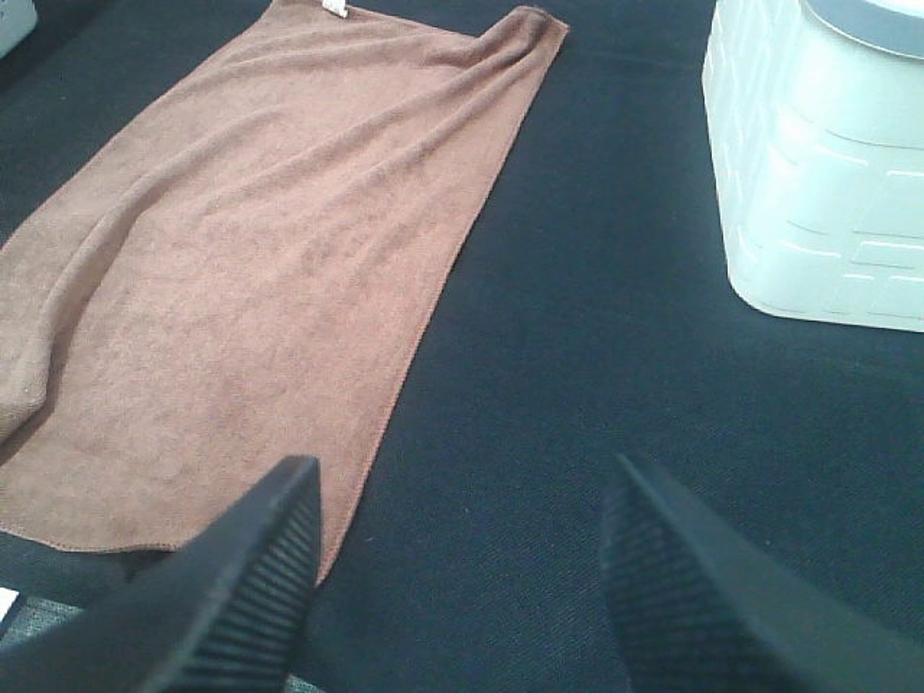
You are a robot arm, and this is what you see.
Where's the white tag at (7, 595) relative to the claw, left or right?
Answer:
Left.
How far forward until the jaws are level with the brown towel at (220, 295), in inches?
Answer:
14.3 in.
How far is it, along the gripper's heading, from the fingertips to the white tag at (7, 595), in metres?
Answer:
0.192 m.
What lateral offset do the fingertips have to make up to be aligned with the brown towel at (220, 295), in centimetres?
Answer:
Left 15.5 cm.
